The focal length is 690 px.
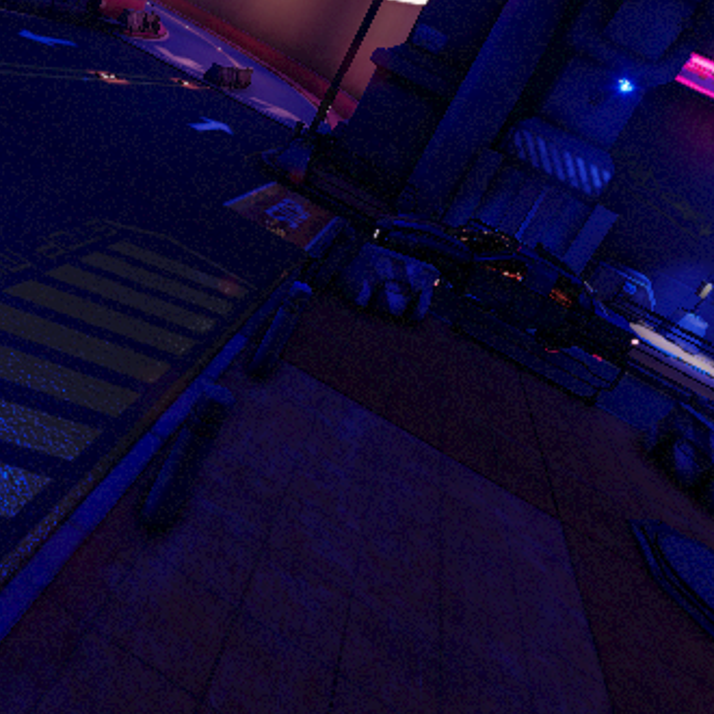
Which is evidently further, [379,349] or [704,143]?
[704,143]

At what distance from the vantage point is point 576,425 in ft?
37.2

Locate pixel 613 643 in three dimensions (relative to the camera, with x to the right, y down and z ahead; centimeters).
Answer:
(208, 229, 672)

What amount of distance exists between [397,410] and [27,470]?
14.8ft

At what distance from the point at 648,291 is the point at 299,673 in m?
20.3

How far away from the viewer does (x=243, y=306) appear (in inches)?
359

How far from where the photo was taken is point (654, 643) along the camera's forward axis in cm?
709

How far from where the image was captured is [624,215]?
2316 centimetres

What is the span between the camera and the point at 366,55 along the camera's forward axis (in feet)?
136

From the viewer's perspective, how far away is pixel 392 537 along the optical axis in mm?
6227

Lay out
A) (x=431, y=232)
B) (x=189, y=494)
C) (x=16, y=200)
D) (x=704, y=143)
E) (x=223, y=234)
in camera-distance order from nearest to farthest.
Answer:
1. (x=189, y=494)
2. (x=16, y=200)
3. (x=223, y=234)
4. (x=431, y=232)
5. (x=704, y=143)

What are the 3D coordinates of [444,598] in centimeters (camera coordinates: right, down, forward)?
(62, 178, 594)

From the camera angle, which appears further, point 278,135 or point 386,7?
point 386,7

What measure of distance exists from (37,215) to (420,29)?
16.4m

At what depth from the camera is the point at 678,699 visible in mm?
6548

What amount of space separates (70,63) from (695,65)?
18.2m

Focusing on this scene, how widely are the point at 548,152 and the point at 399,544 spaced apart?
16154 mm

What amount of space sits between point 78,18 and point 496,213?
677 inches

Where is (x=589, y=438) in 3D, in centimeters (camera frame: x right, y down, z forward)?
(332, 104, 1111)

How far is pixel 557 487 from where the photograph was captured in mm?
8912

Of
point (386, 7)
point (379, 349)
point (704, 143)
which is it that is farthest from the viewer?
point (386, 7)

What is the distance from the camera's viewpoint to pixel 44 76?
46.5 feet

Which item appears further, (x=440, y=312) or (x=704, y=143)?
(x=704, y=143)
